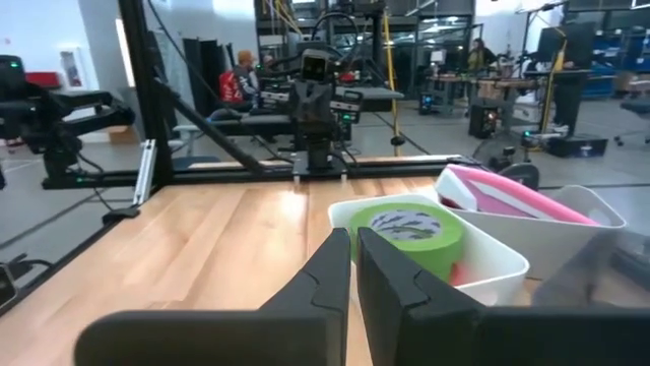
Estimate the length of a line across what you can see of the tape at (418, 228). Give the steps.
Physical size ≈ 12.0 cm
Edges: (350, 223), (462, 248)
Size in pixels = √((462 - 350)² + (248 - 223)²) = 115 px
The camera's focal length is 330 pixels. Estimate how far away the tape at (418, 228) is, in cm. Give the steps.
Depth = focal length · physical size / size in pixels = 330 · 12.0 / 115 = 34.4 cm
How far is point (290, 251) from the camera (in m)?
0.468
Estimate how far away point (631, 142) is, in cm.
431.9
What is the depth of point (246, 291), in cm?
38.6
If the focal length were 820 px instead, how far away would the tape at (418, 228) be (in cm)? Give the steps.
Depth = focal length · physical size / size in pixels = 820 · 12.0 / 115 = 85.6 cm
